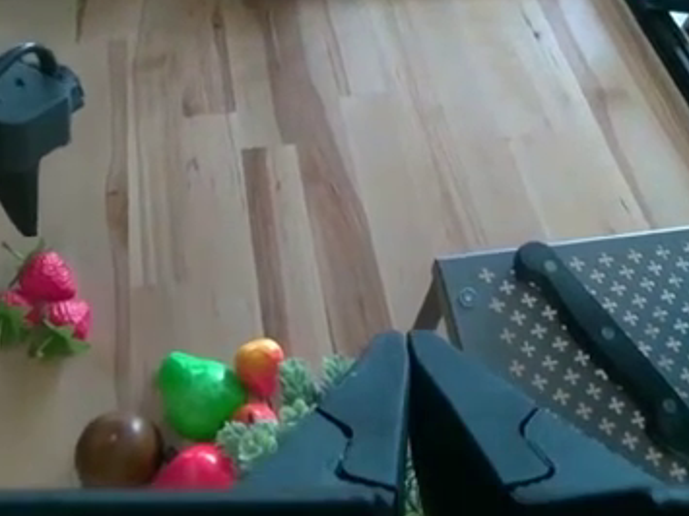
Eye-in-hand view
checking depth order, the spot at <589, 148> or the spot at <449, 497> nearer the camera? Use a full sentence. Between the spot at <449, 497> and the spot at <589, 148>, the nearer to the camera turns out to be the spot at <449, 497>.
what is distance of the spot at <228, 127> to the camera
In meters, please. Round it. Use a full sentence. The spot at <228, 127> sits 0.51 m from the camera.
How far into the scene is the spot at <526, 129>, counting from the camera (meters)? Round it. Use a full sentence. From the lens, the spot at <526, 129> is about 0.54 m away.
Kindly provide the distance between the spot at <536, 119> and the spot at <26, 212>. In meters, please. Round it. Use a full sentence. The distance of the spot at <536, 119> from the spot at <26, 212> is about 0.41 m.
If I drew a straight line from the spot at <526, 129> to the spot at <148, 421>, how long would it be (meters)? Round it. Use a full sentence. Measured point to point, the spot at <526, 129> and the spot at <148, 421> are 0.38 m apart.
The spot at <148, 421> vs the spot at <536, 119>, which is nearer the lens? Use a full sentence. Out of the spot at <148, 421> and the spot at <536, 119>, closest to the camera is the spot at <148, 421>.
